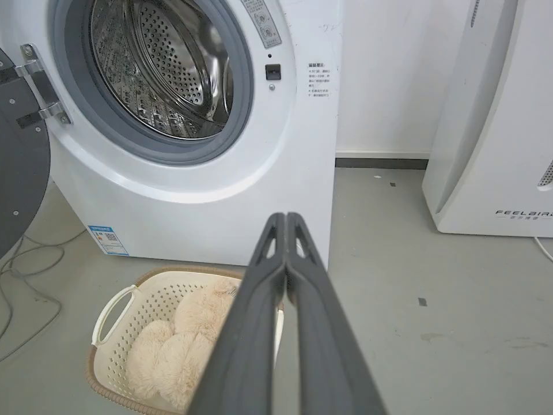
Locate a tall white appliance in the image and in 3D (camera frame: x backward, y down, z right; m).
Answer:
(518,115), at (-0.523, -0.177, 0.465)

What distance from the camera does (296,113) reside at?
0.436m

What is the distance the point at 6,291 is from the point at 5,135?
22.03 inches

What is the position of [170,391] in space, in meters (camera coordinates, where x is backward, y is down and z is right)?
(-0.446, 0.290, -0.167)

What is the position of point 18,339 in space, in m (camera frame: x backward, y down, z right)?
(-0.650, 0.310, -0.606)

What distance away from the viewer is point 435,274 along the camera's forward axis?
2.267 ft

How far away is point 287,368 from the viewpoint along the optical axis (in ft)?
1.768

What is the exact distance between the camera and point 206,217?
0.620 m

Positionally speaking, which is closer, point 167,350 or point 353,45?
point 167,350

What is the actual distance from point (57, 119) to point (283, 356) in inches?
24.81

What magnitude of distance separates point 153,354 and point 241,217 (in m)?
0.293

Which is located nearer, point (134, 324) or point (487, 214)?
point (134, 324)

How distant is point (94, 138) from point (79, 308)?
0.431 m

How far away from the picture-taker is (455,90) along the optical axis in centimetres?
65.4

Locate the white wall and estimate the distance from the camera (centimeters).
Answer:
[385, 70], 82.1 centimeters

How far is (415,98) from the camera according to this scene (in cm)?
86.0

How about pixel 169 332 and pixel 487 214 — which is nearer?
pixel 169 332

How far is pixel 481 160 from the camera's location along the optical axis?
0.601 meters

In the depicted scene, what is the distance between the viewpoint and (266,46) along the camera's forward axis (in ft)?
1.312
